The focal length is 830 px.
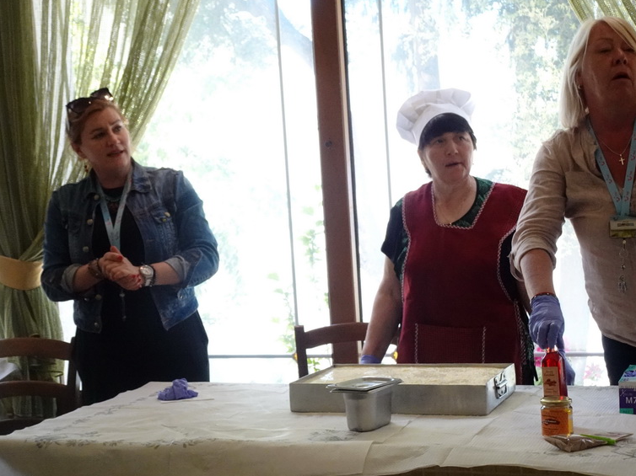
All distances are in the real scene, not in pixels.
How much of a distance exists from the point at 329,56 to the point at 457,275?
1.22 meters

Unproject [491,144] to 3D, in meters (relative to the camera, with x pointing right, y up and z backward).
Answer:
(0.61, 0.33, -2.89)

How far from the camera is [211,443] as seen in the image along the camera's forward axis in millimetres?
1461

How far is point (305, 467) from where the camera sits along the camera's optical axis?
1.36 metres

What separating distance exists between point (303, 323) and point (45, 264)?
1.05 metres

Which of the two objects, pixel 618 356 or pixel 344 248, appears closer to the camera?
pixel 618 356

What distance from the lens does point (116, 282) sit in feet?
7.39

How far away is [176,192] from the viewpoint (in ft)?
8.05

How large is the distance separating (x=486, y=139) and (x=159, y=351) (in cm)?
134

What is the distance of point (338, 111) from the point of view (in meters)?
3.03

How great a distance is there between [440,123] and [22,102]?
5.99 ft

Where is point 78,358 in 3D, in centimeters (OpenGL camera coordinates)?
(-71, -36, -252)

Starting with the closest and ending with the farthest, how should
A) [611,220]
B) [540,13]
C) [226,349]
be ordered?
[611,220] < [540,13] < [226,349]

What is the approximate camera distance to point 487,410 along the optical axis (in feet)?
5.06

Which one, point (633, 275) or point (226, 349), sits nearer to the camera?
point (633, 275)

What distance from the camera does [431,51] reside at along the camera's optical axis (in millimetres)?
2950

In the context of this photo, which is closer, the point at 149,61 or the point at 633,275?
the point at 633,275

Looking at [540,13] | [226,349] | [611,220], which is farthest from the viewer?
[226,349]

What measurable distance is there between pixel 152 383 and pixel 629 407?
119 cm

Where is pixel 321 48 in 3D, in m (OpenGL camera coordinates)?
(0.01, 0.69, -3.03)

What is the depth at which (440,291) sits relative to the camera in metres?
2.13

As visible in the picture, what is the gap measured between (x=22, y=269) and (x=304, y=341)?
1.35 meters

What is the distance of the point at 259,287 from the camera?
3.23 meters
